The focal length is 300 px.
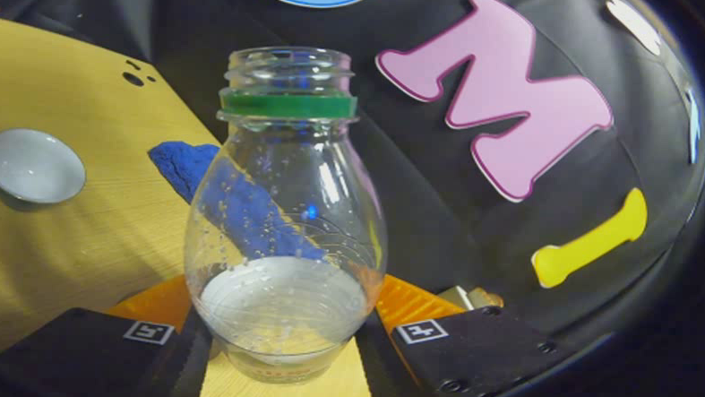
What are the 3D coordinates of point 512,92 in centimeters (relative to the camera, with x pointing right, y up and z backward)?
(29.2, 19.4, -42.9)

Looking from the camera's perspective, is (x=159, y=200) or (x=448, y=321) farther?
(x=159, y=200)

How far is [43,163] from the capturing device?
0.139m

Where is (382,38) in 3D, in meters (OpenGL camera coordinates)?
(0.073, 0.319, -0.458)

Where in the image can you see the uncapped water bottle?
(286, 210)

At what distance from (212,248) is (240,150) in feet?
0.110

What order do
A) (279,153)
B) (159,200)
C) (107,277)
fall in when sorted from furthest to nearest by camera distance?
1. (159,200)
2. (107,277)
3. (279,153)

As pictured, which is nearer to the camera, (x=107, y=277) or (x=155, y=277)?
(x=107, y=277)

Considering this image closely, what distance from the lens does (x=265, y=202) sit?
7.5cm

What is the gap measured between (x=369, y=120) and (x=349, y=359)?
0.431 metres

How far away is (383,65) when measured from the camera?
47.2 centimetres

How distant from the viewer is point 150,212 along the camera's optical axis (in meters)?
0.233

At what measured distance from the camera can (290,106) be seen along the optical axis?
6.9cm

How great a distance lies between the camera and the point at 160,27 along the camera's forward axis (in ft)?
1.597

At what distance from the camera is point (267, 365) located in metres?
0.092

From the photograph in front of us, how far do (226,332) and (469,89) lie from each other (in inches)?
20.07

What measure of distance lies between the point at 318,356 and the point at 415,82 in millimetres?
486

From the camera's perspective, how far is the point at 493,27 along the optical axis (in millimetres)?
405
